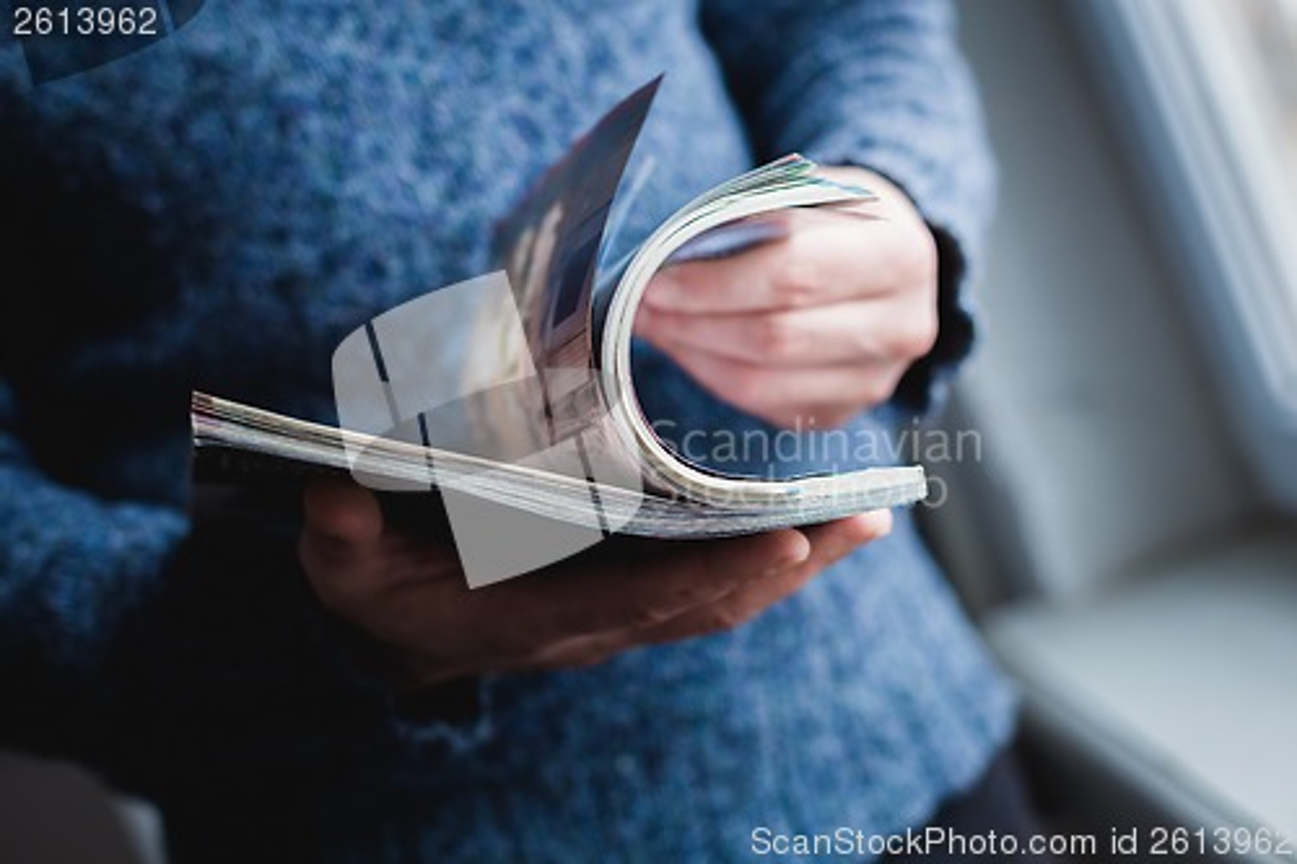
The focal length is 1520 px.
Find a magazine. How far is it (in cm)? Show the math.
Position in the image: (551, 372)
Edges: (198, 450), (867, 195)
Span in the image = √((867 - 198)² + (450 - 195)²) = 716 px
Physical span ≈ 21.0 cm
Distance = focal length · physical span / span in the image = 1520 · 21.0 / 716 = 44.6 cm
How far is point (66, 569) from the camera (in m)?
0.548
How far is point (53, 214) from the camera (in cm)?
55.6
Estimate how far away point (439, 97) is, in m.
0.547
